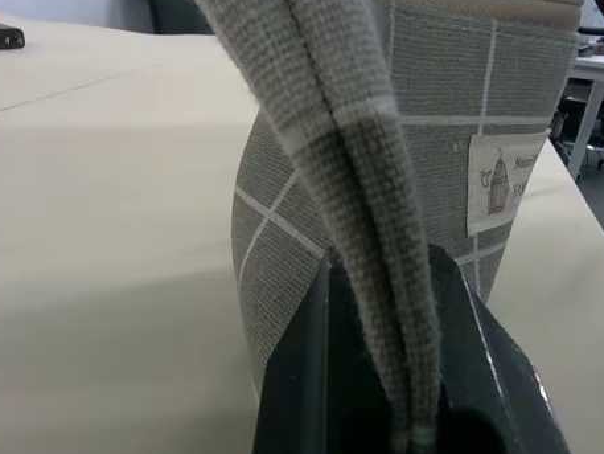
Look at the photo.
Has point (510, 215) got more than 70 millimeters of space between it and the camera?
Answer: Yes
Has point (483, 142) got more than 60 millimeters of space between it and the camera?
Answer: Yes
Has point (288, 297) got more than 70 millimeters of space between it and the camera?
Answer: Yes
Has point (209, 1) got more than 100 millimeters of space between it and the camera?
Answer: No
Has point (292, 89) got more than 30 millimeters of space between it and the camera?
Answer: Yes
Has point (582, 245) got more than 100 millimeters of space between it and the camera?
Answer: Yes
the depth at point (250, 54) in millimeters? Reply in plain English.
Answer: The depth of point (250, 54) is 61 millimeters.
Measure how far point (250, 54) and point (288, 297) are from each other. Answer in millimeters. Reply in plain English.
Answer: As the crow flies, point (250, 54) to point (288, 297) is 62 millimeters.
